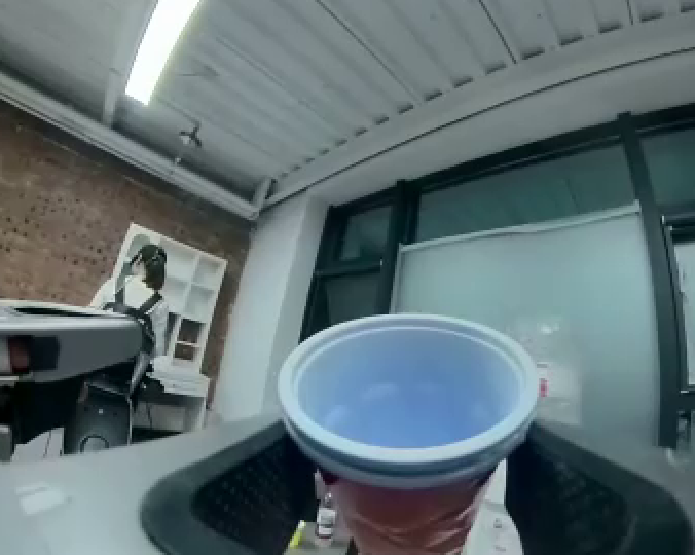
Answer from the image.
Is the spot at pixel column 644, row 227 farther from the camera than the spot at pixel column 251, row 99, or is it the other way around?

spot at pixel column 251, row 99

what's the real distance the spot at pixel column 251, row 99 to the spot at pixel column 399, row 198
Report lengths in feet.

5

Between the spot at pixel column 338, row 529 and the spot at pixel column 502, row 202, what's closest to the camera?

spot at pixel column 338, row 529

Give me the depth of the spot at pixel column 693, row 229. Report lengths in feet.

3

Next, the distance between the spot at pixel column 693, row 229 and the spot at pixel column 416, row 161. Report lengths in feet.

6

camera to the spot at pixel column 399, row 198 distance pls
Report lengths in feet.

8

Measure how far the spot at pixel column 338, row 529 and the spot at pixel column 644, row 227 are from each other. Report lengths in feet.

6

Depth of the spot at pixel column 416, row 161 from the viewer, in feet?

7

